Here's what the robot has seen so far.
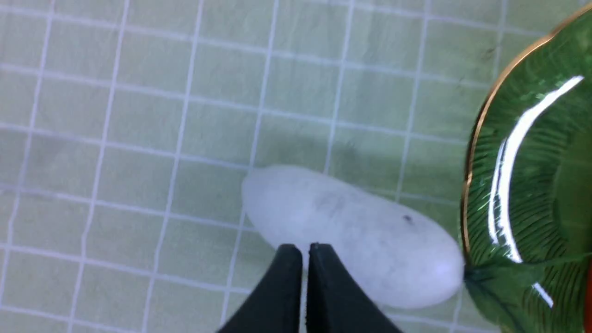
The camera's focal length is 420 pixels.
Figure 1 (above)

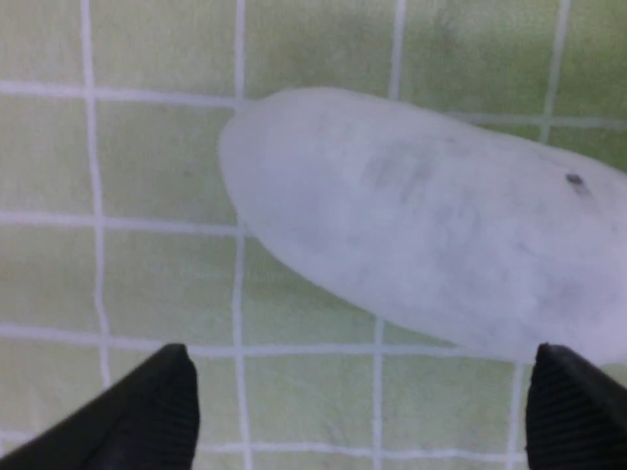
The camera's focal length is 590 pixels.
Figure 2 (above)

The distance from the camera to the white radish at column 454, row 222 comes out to 14 cm.
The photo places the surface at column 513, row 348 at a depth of 14 cm.
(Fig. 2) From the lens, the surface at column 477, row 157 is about 14 cm away.
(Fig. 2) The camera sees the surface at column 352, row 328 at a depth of 20 cm.
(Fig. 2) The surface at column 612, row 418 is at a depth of 8 cm.
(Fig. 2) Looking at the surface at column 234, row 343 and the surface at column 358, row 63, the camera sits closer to the surface at column 358, row 63.
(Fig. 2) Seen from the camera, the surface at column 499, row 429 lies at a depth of 21 cm.
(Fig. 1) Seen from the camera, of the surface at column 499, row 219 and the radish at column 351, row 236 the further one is the surface at column 499, row 219.
